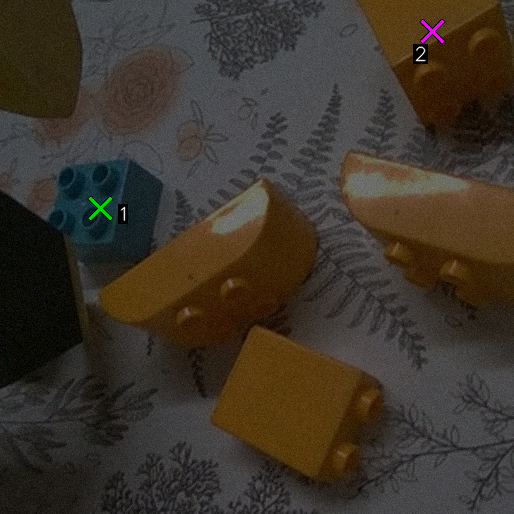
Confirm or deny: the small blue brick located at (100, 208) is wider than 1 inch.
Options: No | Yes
Yes
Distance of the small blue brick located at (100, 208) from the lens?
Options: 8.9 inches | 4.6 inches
8.9 inches
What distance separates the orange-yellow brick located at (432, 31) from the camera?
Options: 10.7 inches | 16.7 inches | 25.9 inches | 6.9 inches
6.9 inches
